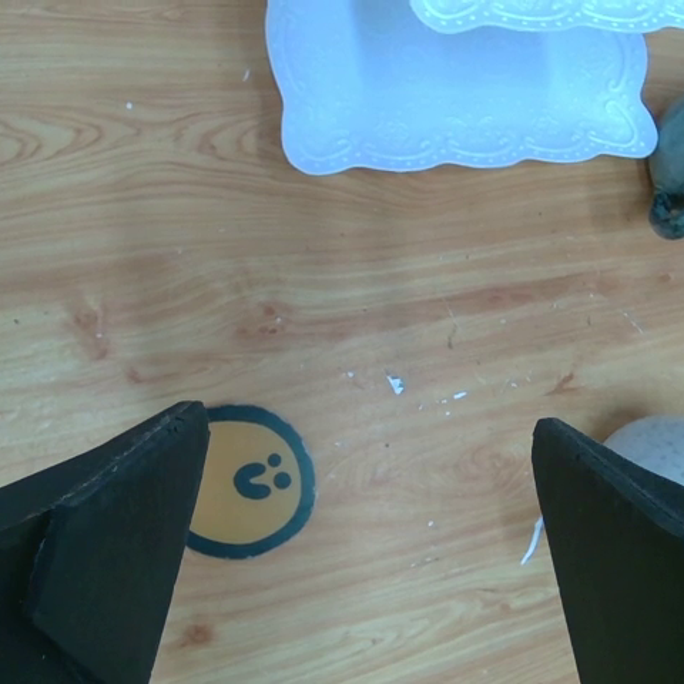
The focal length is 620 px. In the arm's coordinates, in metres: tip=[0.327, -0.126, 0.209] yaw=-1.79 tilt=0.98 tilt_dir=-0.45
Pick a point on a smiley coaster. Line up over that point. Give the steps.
Smiley coaster: pixel (257, 478)
Going straight down, the gripper lands at: (258, 404)
Offset right in the picture ~ 0.001 m
Offset up in the picture ~ -0.041 m
Picture right, in the arm's axes = (cos(yaw), sin(yaw)) = (cos(-1.79), sin(-1.79)) = (-0.217, -0.976)
Picture up, in the arm's axes = (-sin(yaw), cos(yaw)) = (0.976, -0.217)
Move = offset right * picture right + offset up * picture up = 0.001 * (-0.217, -0.976) + (-0.041) * (0.976, -0.217) = (-0.040, 0.008) m
Target = tip + move = (0.327, -0.126) + (-0.040, 0.008) = (0.287, -0.118) m
Length of the move = sqrt((-0.040)**2 + 0.008**2) = 0.041 m
Lined up before the move (within 0.02 m)? 0.041 >= 0.02, so no
